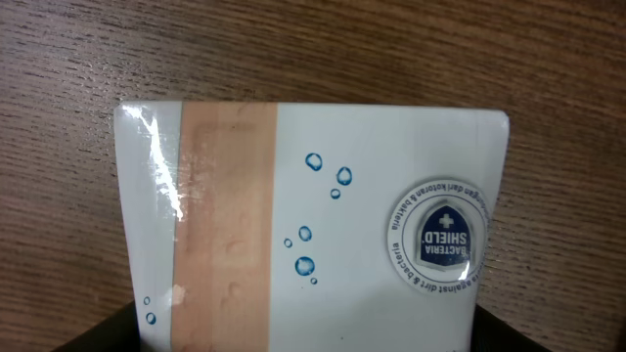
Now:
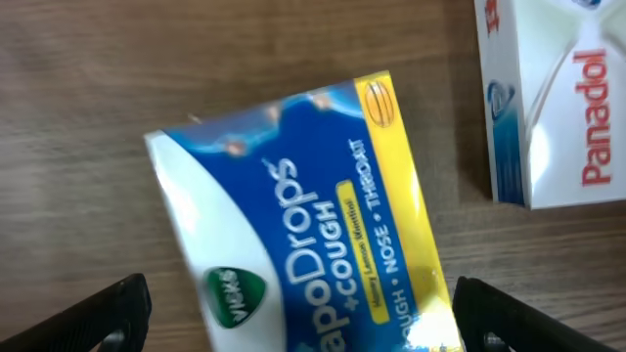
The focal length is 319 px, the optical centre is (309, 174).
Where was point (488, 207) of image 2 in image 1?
out of view
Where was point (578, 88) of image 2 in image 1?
out of view
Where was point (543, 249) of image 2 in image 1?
out of view
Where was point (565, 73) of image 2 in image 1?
out of view
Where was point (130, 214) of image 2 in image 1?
out of view
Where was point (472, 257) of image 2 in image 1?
out of view
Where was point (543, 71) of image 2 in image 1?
out of view
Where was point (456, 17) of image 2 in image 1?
out of view
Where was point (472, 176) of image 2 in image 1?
out of view
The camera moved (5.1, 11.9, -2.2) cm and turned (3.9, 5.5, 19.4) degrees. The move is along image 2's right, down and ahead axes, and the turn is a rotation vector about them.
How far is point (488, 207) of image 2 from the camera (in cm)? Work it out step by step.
Same point in image 1: out of view, so can't triangulate
Estimated depth: about 13.6 cm
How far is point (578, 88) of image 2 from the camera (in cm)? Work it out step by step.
Same point in image 1: out of view, so can't triangulate
Estimated depth: about 11.1 cm
